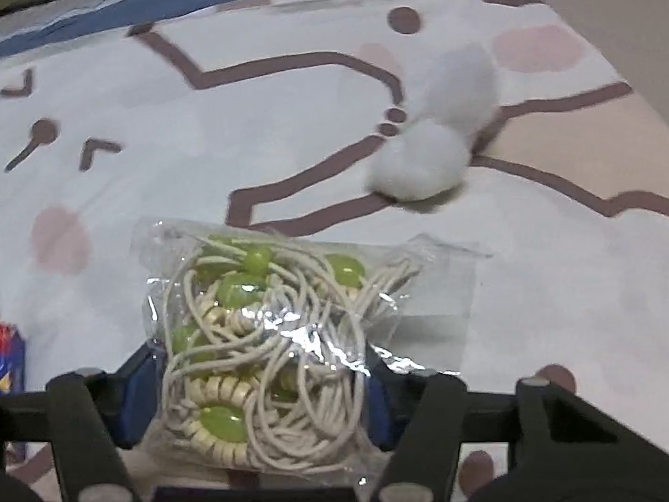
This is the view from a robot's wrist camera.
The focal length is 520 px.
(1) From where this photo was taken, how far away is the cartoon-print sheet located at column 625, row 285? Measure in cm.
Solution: The camera is 18.8 cm from the cartoon-print sheet located at column 625, row 285.
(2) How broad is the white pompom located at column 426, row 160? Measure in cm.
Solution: It measures about 3.9 cm.
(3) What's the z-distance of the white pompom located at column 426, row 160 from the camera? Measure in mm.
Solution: The camera is 215 mm from the white pompom located at column 426, row 160.
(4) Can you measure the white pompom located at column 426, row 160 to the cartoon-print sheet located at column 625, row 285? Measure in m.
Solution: My estimate is 0.110 m.
